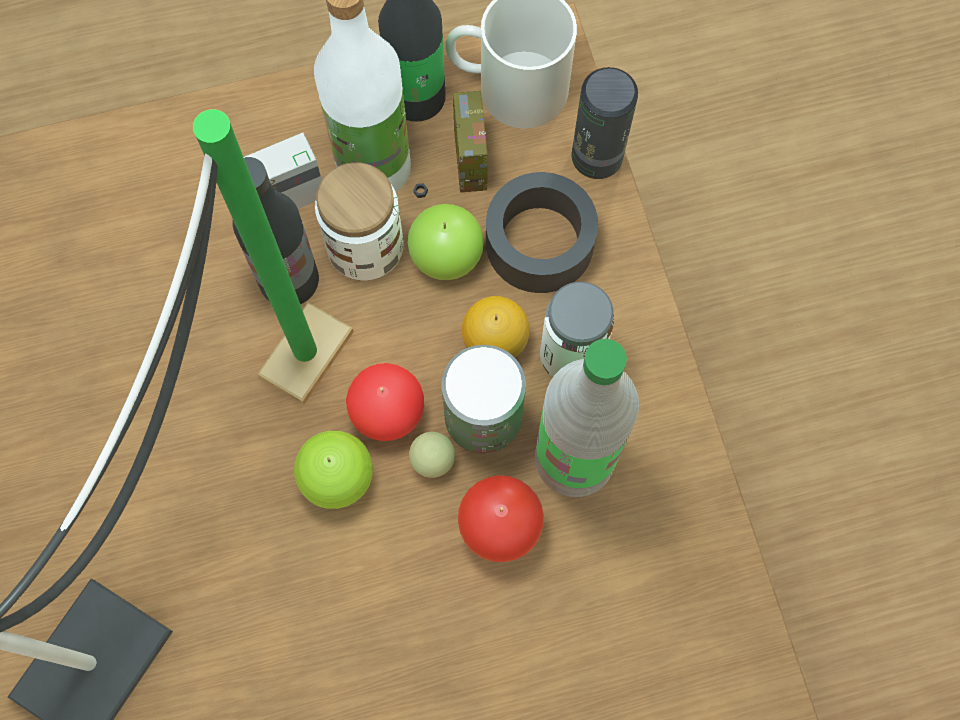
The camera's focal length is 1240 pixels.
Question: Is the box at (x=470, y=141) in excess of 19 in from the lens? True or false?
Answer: True.

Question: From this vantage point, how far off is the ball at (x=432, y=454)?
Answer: 44.7 in.

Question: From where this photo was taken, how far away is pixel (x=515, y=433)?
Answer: 45.8 in.

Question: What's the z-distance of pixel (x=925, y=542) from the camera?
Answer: 80.2 in.

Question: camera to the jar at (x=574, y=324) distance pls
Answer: 42.8 in.

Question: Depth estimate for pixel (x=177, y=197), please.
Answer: 49.6 in.

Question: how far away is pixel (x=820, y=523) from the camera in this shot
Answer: 80.6 in.

